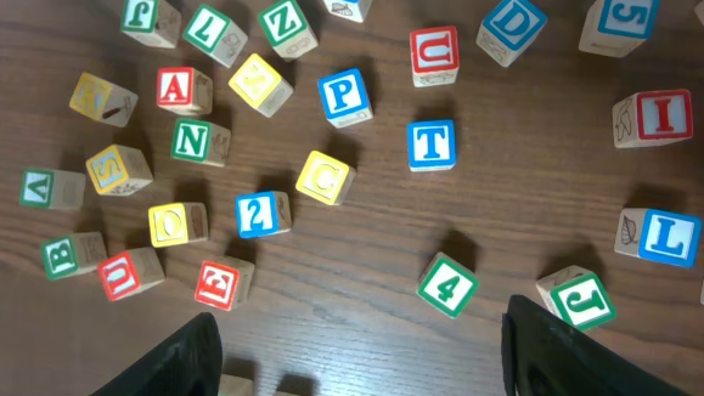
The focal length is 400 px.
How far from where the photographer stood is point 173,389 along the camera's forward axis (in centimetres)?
7.5

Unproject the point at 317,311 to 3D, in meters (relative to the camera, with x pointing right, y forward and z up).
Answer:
(-0.026, 0.298, -0.086)

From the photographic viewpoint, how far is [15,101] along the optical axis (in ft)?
1.160

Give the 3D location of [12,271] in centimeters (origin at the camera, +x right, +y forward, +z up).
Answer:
(-30.3, 34.8, -6.6)

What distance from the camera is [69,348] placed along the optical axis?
336 millimetres

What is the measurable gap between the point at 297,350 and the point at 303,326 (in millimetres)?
19

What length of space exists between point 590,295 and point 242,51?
0.302m

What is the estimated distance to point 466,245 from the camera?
0.921 feet

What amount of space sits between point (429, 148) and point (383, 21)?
0.112 metres

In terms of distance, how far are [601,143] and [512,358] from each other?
0.231 m

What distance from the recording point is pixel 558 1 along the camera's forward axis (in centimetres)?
27.4

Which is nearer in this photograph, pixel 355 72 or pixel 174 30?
pixel 355 72

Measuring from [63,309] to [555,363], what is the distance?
15.57 inches

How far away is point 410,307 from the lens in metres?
0.286

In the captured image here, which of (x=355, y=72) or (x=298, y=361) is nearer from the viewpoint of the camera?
(x=355, y=72)

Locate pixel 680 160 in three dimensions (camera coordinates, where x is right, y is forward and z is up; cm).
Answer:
(21.7, 25.8, 2.5)

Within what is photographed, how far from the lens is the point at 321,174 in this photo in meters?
0.270

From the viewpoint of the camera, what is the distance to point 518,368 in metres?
0.090

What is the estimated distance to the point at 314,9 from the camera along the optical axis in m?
0.306

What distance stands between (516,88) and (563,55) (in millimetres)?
39
